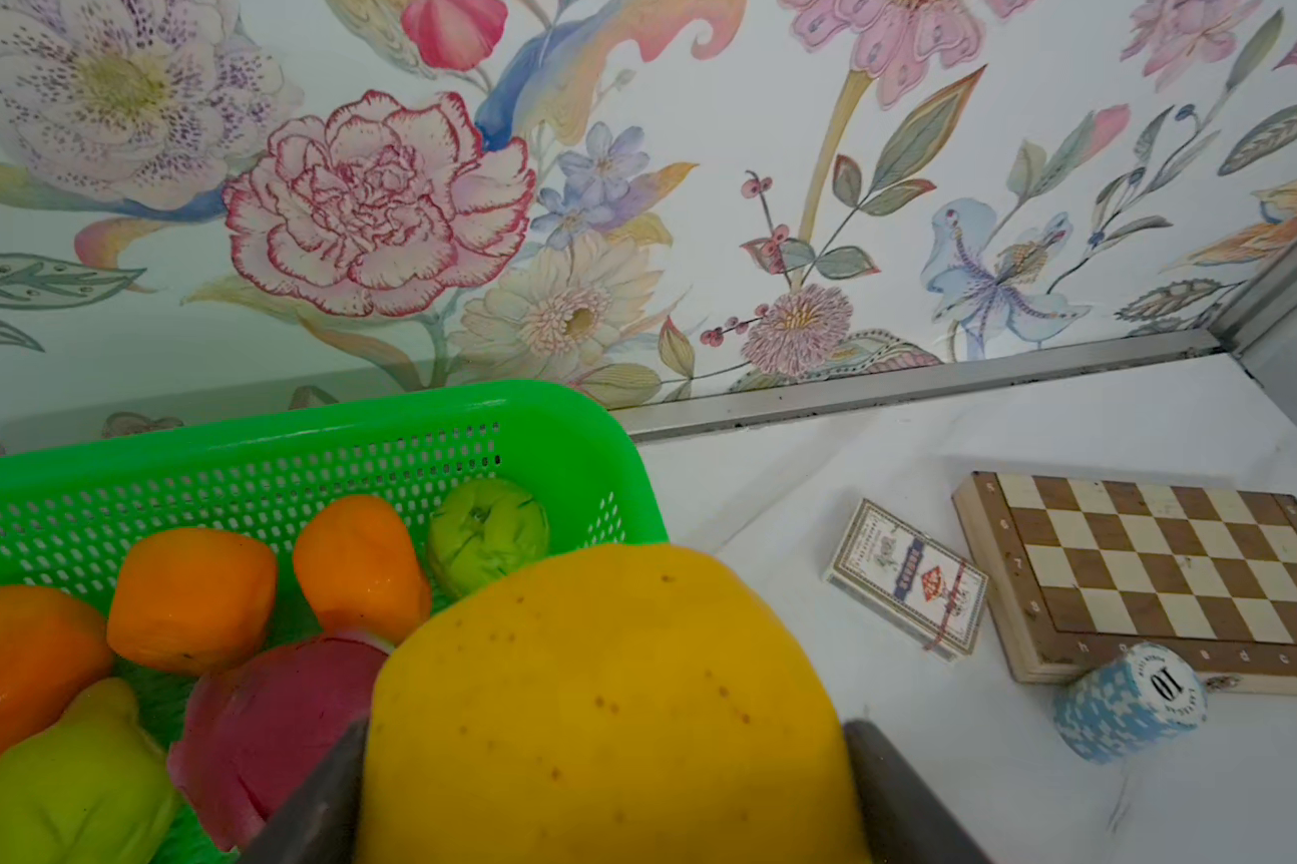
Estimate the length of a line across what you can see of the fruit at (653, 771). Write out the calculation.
True size ≈ 6.0 cm
Edge pixels: (364, 771), (849, 771)
Size in the image = 849 - 364 = 485 px
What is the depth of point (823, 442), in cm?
49.4
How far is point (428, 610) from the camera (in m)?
0.352
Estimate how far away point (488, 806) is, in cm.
7.5
